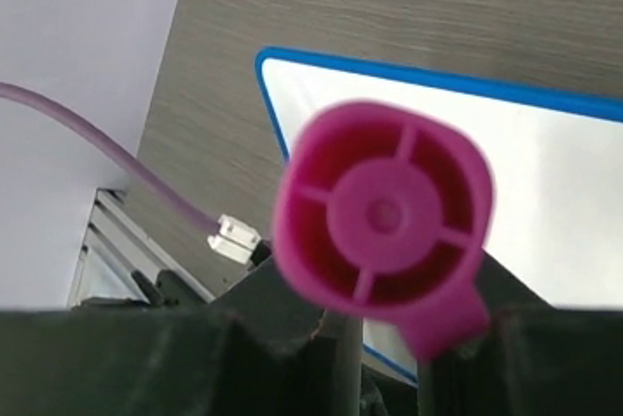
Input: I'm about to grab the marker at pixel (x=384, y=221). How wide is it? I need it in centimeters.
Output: 2 cm
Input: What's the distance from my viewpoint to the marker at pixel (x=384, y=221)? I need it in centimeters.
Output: 6 cm
